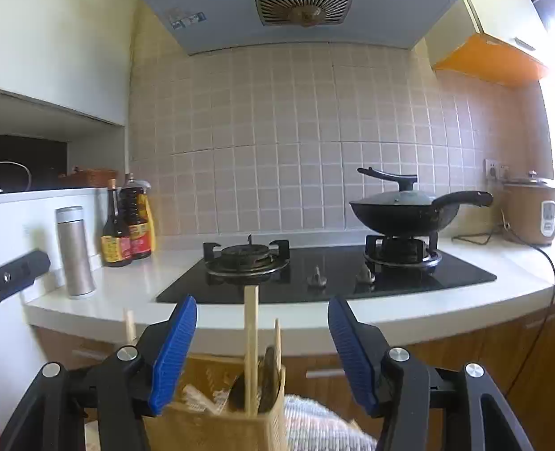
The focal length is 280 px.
far object the point at 314,178 vs the point at 138,316 = the point at 314,178
lens-to-point at 341,76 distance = 34.4 inches
far object the point at 263,308 vs the point at 70,177 = the point at 70,177
range to the point at 103,378 = 2.4 inches
sensor-to-point at 171,288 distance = 21.1 inches
